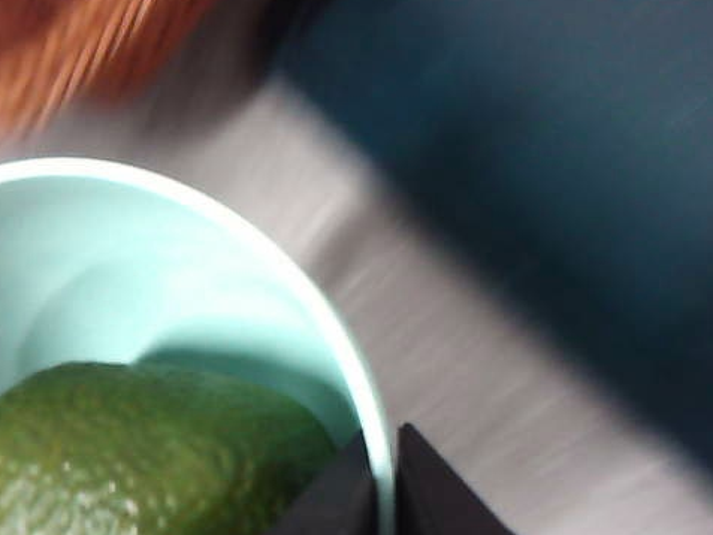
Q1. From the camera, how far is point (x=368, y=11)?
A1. 0.234 m.

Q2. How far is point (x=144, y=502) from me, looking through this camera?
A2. 0.115 m or so.

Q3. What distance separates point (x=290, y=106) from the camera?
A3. Depth: 0.240 m.

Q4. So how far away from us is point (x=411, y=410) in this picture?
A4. Looks like 0.220 m.

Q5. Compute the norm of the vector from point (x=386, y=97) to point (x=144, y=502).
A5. Around 0.158 m, point to point.

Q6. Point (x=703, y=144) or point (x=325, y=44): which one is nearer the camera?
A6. Point (x=703, y=144), it seems.

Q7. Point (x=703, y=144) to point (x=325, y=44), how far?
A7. It comes to 0.128 m.

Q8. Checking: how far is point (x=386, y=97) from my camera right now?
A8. 0.230 m.

